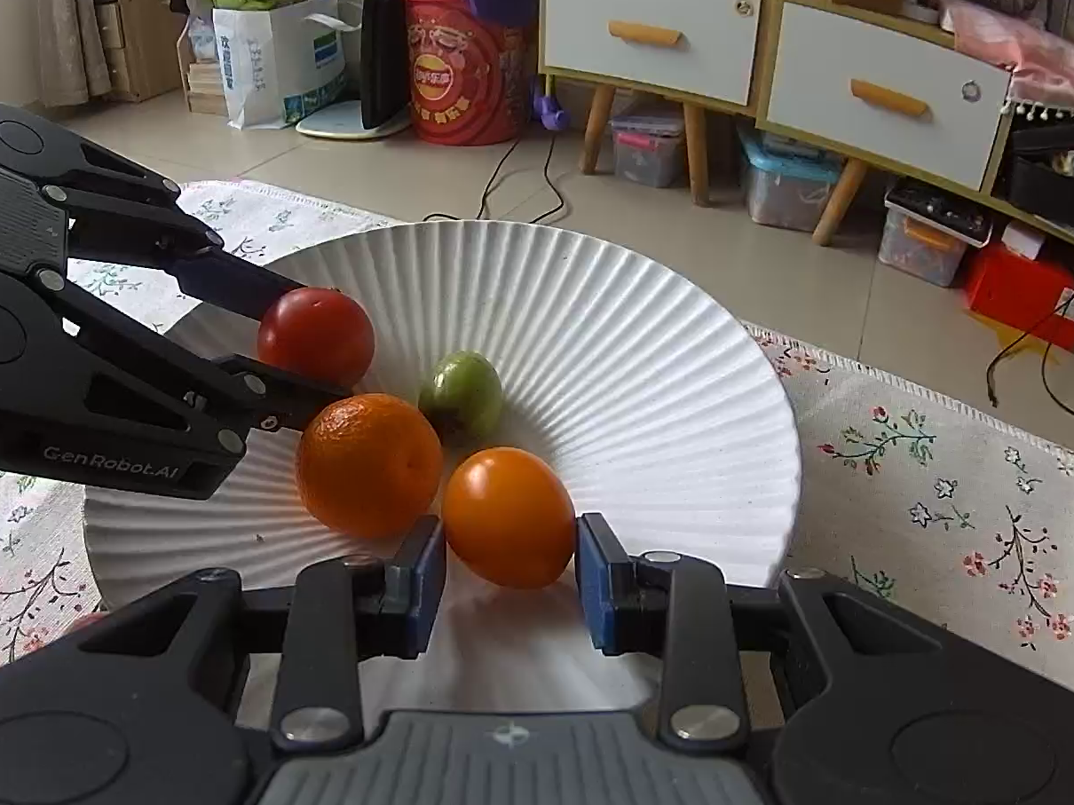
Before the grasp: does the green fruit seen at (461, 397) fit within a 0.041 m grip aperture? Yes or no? Yes.
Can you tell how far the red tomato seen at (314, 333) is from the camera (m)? It's about 0.194 m away.
